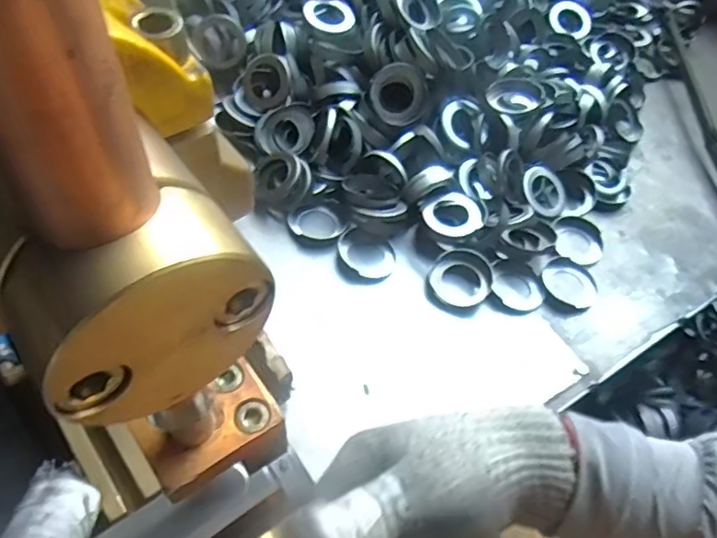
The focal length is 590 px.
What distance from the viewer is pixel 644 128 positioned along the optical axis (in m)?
0.695

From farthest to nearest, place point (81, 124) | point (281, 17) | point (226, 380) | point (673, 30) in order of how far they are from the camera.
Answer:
point (673, 30) > point (281, 17) > point (226, 380) > point (81, 124)

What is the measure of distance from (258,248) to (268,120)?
0.144m

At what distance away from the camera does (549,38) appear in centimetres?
71.7

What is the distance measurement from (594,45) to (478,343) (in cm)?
44.8

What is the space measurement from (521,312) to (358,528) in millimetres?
309

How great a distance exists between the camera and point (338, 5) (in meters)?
0.608

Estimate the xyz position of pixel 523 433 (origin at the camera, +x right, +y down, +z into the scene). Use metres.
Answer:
(0.087, 0.087, 0.314)

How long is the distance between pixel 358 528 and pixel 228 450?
0.086m

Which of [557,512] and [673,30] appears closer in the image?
[557,512]

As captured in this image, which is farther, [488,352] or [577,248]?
[577,248]

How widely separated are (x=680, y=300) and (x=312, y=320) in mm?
348

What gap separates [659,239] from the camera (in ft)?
1.978

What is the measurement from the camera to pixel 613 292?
1.836ft

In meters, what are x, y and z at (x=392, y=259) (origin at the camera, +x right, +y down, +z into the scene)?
(0.031, -0.009, 0.540)

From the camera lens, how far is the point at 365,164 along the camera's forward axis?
0.576m

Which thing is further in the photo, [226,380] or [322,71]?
[322,71]

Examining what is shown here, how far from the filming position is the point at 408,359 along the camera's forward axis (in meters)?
0.481

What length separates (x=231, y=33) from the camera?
60.1cm

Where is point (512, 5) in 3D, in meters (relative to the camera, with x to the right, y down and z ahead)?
(0.181, -0.309, 0.697)

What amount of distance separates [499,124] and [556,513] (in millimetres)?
388

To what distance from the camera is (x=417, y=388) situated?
466 mm

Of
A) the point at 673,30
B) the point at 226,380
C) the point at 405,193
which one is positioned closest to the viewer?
the point at 226,380
